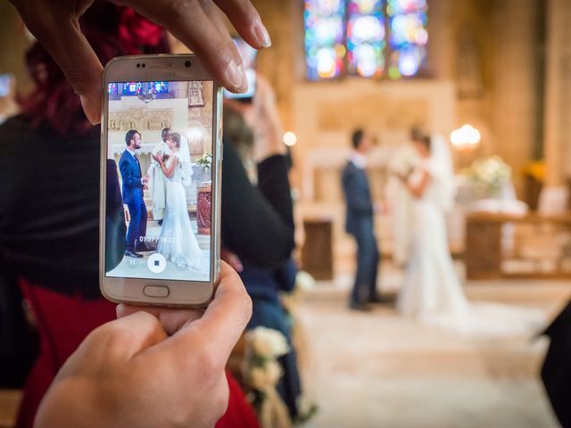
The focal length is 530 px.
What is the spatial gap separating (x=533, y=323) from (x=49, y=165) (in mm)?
4375

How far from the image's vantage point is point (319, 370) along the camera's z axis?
10.8ft

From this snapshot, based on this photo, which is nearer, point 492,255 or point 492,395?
point 492,395

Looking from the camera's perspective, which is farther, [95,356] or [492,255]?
[492,255]

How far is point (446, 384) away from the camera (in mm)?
2973

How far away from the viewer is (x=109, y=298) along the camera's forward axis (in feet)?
1.38

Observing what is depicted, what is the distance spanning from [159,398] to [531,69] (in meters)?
11.2

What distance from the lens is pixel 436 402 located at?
2.72m

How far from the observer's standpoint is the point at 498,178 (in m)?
6.56

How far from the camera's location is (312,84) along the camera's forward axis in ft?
33.4

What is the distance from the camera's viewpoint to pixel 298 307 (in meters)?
4.73

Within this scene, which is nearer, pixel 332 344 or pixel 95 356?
pixel 95 356

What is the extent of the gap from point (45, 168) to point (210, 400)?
1.22 feet

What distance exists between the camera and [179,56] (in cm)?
42

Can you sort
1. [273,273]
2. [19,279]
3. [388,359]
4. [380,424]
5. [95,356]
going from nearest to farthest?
[95,356]
[19,279]
[273,273]
[380,424]
[388,359]

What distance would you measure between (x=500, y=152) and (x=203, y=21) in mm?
10880

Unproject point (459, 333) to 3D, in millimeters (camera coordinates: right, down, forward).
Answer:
(1329, 912, 4035)

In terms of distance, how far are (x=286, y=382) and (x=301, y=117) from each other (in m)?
8.39

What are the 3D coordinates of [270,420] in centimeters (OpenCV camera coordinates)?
(-4, 61, 156)

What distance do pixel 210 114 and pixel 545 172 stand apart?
988cm

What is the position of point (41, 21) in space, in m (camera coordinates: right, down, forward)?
(-0.18, -0.14, 0.39)

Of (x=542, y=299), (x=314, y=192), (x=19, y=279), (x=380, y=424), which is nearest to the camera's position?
(x=19, y=279)

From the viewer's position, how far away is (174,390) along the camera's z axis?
1.05 ft
